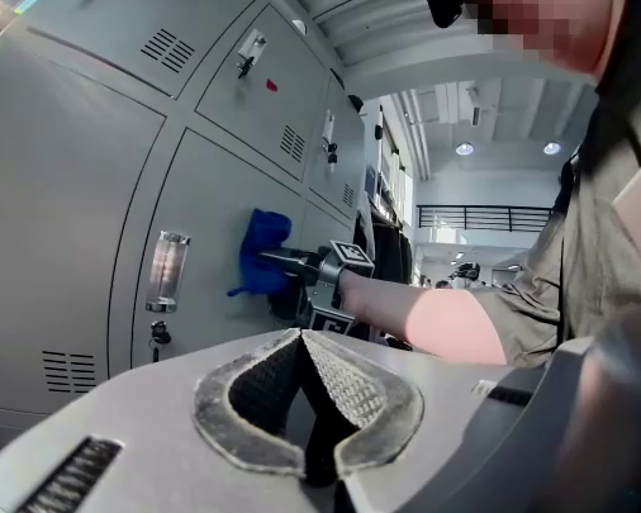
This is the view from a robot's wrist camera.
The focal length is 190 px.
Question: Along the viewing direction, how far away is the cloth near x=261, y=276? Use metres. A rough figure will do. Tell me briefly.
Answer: Measured from the camera, the cloth near x=261, y=276 is 0.3m away.

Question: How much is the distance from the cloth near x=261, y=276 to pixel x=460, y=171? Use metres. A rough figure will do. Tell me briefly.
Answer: The vector from the cloth near x=261, y=276 to pixel x=460, y=171 has a length of 6.4m.

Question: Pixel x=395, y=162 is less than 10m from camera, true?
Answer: yes

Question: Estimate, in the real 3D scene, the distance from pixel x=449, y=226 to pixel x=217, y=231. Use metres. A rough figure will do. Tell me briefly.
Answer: Measured in 3D, the distance from pixel x=449, y=226 to pixel x=217, y=231 is 6.0m.

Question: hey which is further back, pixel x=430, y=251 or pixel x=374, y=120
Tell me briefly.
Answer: In this photo, of pixel x=430, y=251 and pixel x=374, y=120, the more distant one is pixel x=430, y=251.

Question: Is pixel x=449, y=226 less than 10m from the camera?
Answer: yes

